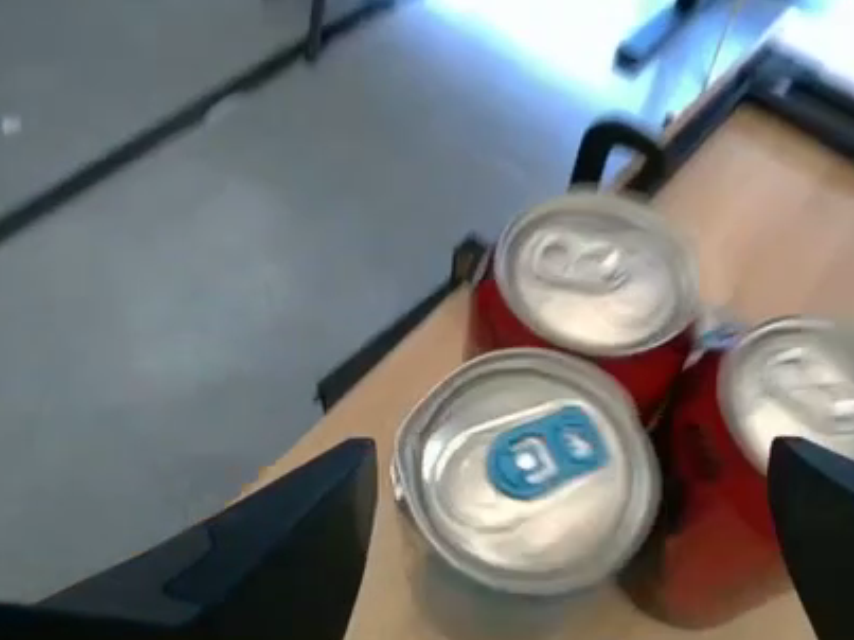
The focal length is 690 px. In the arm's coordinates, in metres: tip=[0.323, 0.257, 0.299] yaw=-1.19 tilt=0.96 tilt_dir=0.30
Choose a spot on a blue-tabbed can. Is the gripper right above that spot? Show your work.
Blue-tabbed can: pixel (528, 488)
Going straight down, the gripper lands at: (539, 527)
Offset right in the image ≈ -0.002 m
Offset up in the image ≈ 0.007 m
Image right, in the arm's axes = (cos(yaw), sin(yaw)) = (cos(-1.19), sin(-1.19)) = (0.372, -0.928)
Image up, in the arm's axes = (-sin(yaw), cos(yaw)) = (0.928, 0.372)
Move = offset right × image right + offset up × image up = -0.002 × (0.372, -0.928) + 0.007 × (0.928, 0.372) = (0.006, 0.004) m
Goal = tip + move = (0.323, 0.257) + (0.006, 0.004) = (0.329, 0.261) m
Distance to move = √(0.006² + 0.004²) = 0.007 m
Lined up (within 0.02 m)? 0.007 < 0.02, so yes
